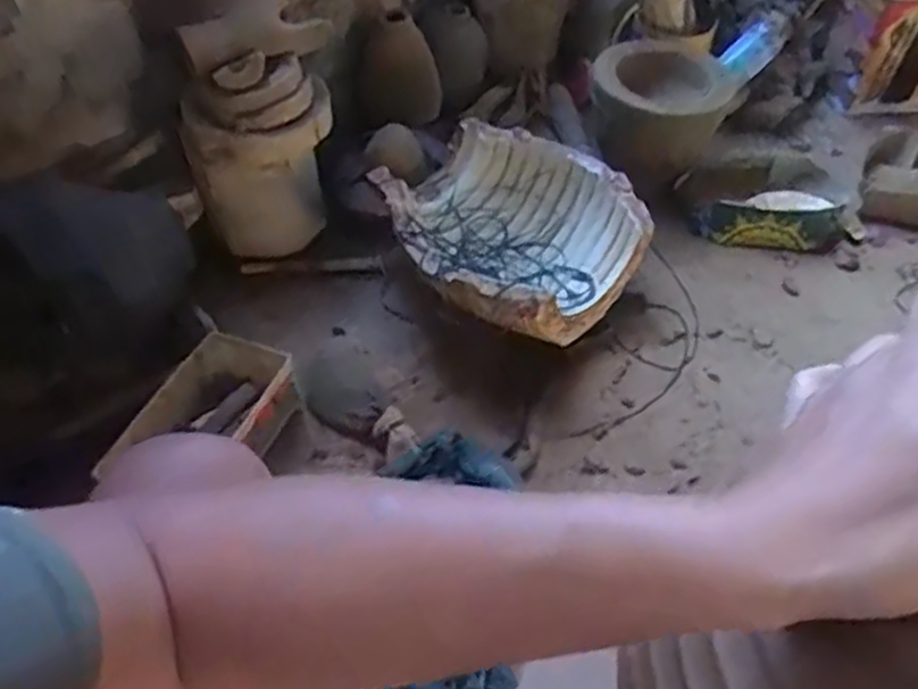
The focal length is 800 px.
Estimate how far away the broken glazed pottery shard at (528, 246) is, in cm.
115.4
